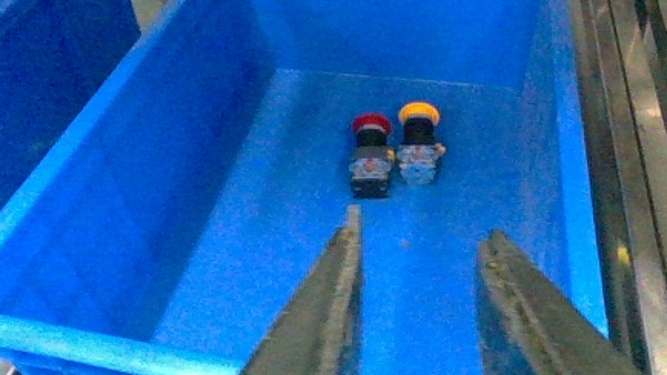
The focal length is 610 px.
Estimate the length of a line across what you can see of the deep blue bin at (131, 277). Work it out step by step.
Actual size: about 32.4 cm
Opposite edges: (21, 189), (590, 216)
Size in pixels = sqrt((590 - 21)^2 + (216 - 189)^2) = 570 px
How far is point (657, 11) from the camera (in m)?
0.830
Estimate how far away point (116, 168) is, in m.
0.432
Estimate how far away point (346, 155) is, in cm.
61.6
